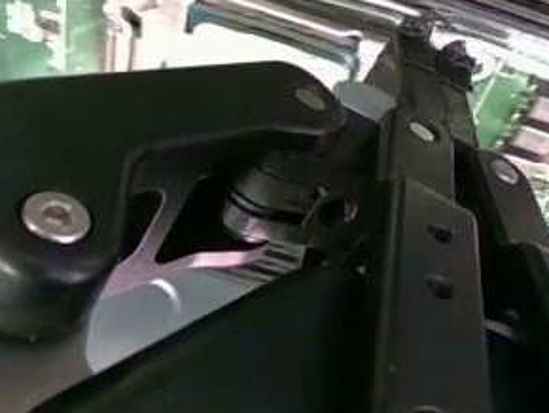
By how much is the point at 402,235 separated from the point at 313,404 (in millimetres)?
23

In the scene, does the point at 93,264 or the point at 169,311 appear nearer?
the point at 93,264

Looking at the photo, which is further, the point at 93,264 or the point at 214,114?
the point at 214,114

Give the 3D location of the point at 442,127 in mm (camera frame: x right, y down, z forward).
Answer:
(28, -13, 125)

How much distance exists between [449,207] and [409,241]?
0.044ft

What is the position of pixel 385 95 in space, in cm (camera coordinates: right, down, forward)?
(2.0, -2.0, 13.4)

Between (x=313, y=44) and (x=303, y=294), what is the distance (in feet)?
0.35

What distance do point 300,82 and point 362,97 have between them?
0.72 inches

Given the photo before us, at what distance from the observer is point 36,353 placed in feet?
0.25

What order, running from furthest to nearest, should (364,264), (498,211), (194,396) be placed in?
(498,211)
(364,264)
(194,396)

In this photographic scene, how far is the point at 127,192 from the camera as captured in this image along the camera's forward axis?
0.272 ft

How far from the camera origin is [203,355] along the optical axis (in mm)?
72

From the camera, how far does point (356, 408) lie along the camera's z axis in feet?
0.22

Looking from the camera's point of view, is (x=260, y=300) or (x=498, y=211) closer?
(x=260, y=300)

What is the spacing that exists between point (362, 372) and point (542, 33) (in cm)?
11.5

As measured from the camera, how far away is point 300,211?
111 millimetres

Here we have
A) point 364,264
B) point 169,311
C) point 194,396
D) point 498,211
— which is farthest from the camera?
point 169,311

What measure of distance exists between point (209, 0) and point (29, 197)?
0.361 feet

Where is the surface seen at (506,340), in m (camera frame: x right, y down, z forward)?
(0.028, 0.016, 0.090)

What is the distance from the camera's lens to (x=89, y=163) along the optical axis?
8.3 centimetres

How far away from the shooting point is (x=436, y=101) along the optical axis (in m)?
0.13

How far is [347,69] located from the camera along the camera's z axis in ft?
0.58

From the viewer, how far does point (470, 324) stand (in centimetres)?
7.8
